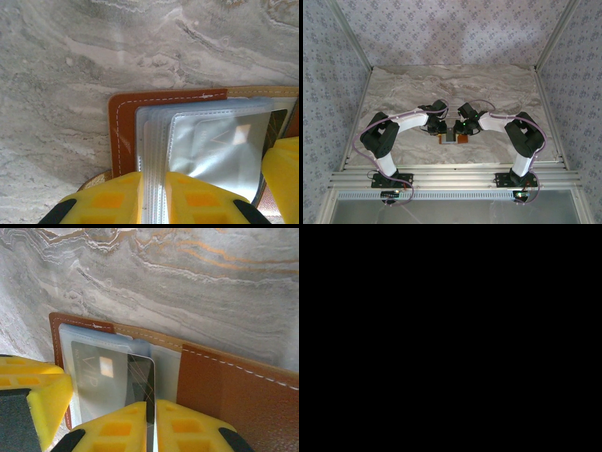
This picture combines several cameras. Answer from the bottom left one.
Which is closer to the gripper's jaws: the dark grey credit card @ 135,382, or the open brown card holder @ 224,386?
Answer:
the dark grey credit card
